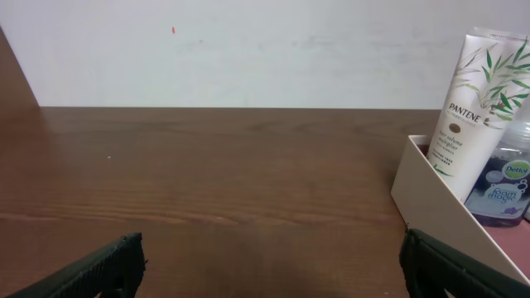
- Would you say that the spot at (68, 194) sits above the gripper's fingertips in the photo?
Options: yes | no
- yes
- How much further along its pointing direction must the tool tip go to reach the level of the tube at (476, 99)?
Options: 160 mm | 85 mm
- 160 mm
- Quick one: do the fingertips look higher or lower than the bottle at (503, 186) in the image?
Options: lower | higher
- lower
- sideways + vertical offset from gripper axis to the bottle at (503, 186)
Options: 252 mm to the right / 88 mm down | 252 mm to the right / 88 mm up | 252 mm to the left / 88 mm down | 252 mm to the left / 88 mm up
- 252 mm to the right / 88 mm down
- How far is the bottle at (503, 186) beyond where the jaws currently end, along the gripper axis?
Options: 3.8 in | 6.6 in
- 6.6 in
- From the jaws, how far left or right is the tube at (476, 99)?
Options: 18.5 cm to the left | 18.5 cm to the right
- 18.5 cm to the right
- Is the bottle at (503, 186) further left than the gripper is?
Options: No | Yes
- No
